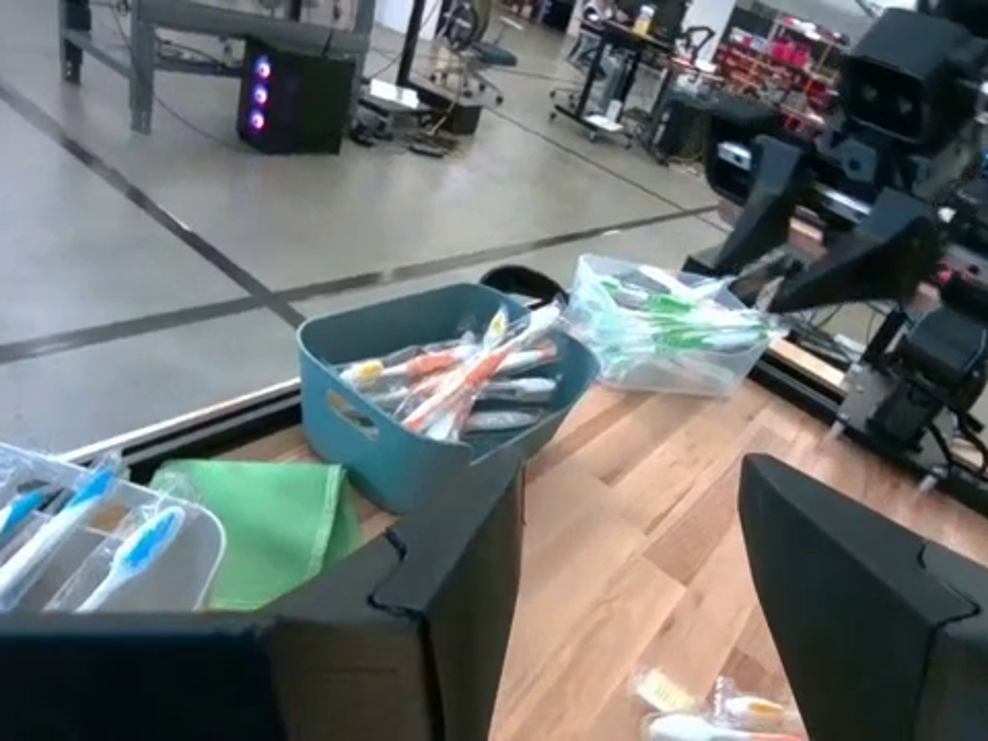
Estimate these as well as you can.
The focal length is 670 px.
Tell me the name of whichever is farther from the gripper's fingertips, the teal bin @ (408, 470) or the blue toothbrush @ (147, 542).
the teal bin
Tell me if the green cloth @ (278, 505) is on the right or left side of the gripper as shown in the photo.
left
